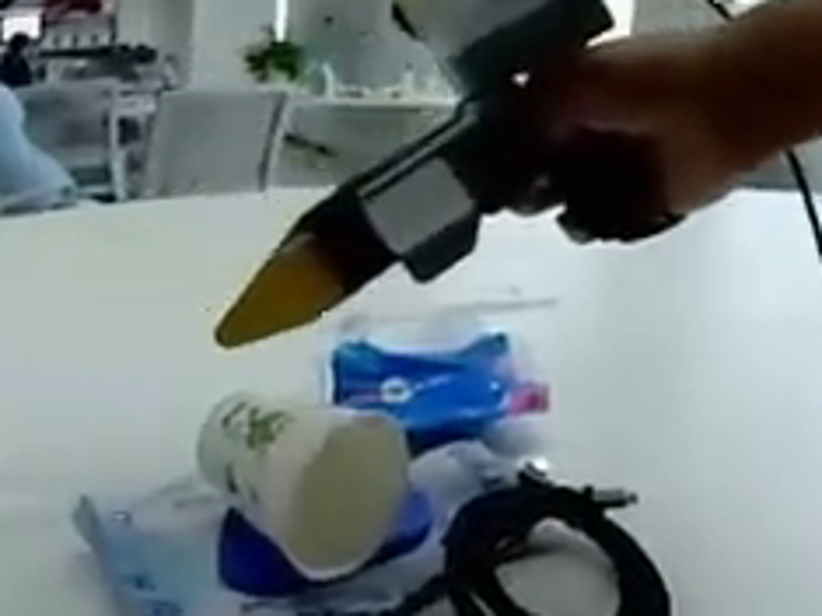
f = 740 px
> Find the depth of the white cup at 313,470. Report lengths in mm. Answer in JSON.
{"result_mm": 293}
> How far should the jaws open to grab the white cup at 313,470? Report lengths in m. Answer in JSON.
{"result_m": 0.066}
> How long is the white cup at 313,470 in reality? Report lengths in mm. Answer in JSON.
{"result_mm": 93}
